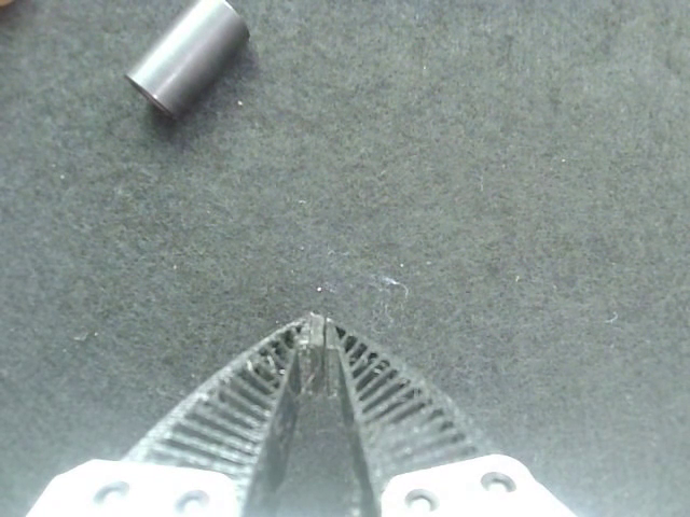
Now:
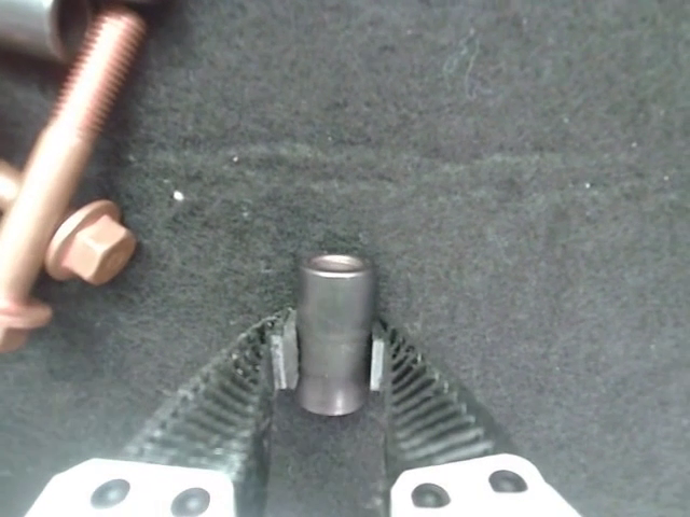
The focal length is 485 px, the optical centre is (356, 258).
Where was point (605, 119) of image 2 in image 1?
out of view
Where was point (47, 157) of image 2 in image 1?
out of view
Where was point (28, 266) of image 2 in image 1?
out of view
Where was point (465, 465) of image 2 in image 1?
on the gripper
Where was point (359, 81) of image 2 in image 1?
out of view
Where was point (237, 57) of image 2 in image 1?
out of view
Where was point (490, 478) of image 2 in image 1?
on the gripper
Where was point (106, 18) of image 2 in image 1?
out of view
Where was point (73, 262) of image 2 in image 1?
out of view
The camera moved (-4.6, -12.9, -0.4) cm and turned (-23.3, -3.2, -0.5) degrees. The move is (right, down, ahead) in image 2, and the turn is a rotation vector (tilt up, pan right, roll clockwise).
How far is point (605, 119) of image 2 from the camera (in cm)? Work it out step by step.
Match in image 1: out of view, so can't triangulate
Depth ≈ 10.4 cm
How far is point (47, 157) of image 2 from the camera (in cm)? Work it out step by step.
Match in image 1: out of view, so can't triangulate
Depth ≈ 9.8 cm
